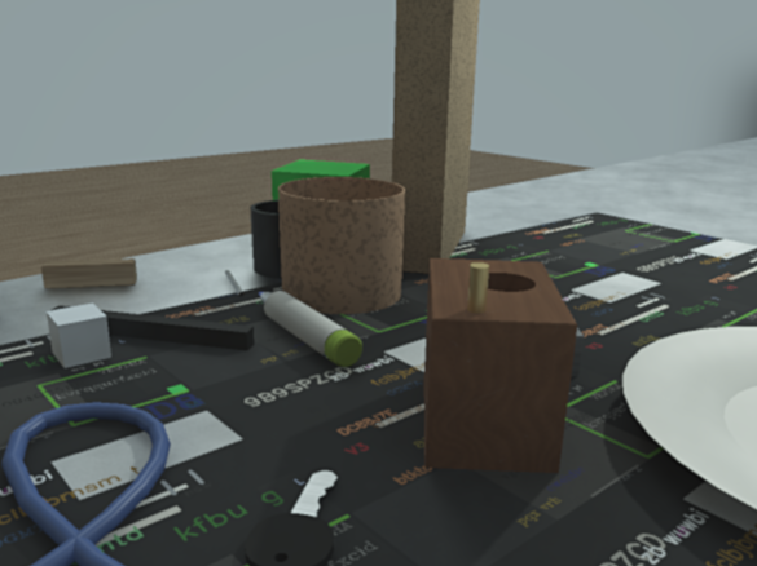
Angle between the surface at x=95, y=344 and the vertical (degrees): 0
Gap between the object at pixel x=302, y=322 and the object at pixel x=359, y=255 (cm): 1.2
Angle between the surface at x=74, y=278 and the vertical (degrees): 0
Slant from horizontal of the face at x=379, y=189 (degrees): 90
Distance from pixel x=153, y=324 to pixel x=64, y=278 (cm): 11.1
